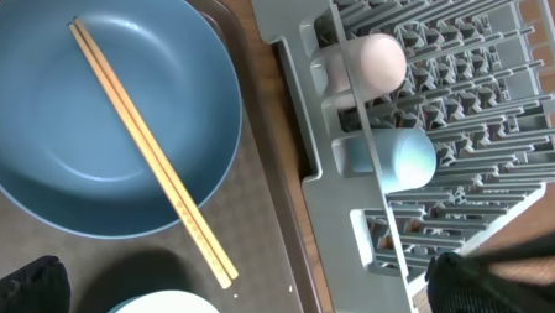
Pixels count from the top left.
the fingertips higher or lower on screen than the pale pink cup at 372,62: lower
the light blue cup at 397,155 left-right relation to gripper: right
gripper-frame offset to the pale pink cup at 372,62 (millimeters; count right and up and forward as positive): [117, -31, 289]
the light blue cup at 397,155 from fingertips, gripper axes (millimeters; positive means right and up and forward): [141, -109, 256]
